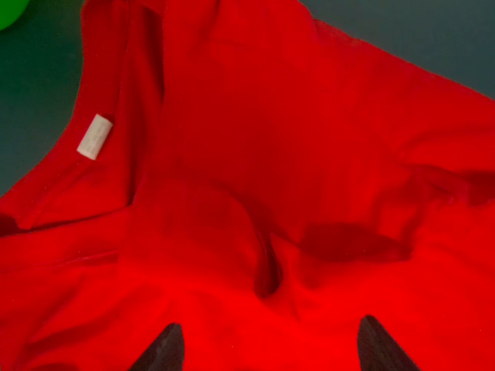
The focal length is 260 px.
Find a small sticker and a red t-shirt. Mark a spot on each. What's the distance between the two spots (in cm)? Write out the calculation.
Small sticker: at (99, 128), depth ≈ 16.7 cm
Red t-shirt: at (304, 188), depth ≈ 17.2 cm
Offset across the image ≈ 14.0 cm
Depth offset = 17.2 − 16.7 = 0.5 cm
Distance = √(offset across the image² + depth offset²) = √(14.0² + 0.5²) = 14.0 cm
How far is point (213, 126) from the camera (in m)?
0.172
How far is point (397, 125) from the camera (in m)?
0.177
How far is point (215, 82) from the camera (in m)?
0.174
